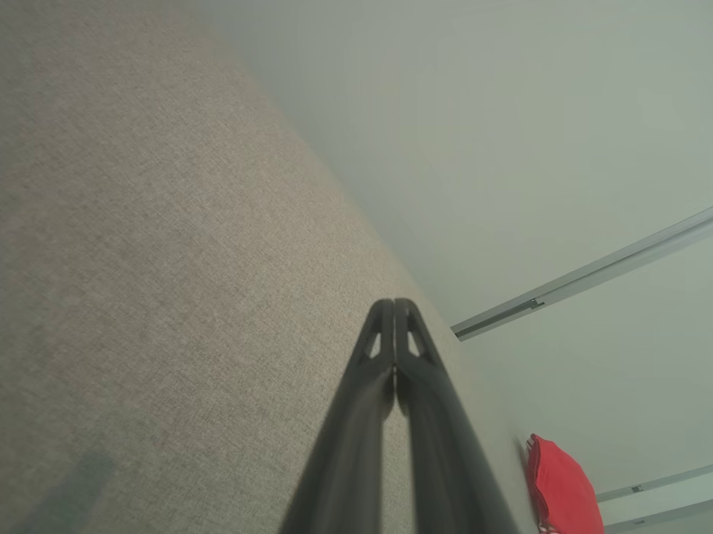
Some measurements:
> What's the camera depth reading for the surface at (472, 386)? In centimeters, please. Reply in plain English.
From where the picture was taken, the surface at (472, 386) is about 50.4 centimeters away.
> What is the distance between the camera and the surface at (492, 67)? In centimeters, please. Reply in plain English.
The surface at (492, 67) appears at a camera distance of 66.0 centimeters.
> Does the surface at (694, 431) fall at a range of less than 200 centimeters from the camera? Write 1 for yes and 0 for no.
1
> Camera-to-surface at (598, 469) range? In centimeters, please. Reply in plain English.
The surface at (598, 469) has a depth from the camera of 114.1 centimeters.
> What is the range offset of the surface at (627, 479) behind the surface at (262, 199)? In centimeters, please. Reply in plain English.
With the surface at (262, 199) set to zero depth, the surface at (627, 479) sits at 83.3 centimeters.
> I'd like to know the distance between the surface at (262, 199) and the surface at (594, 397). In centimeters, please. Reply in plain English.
A straight line from the surface at (262, 199) to the surface at (594, 397) would be 115.0 centimeters long.
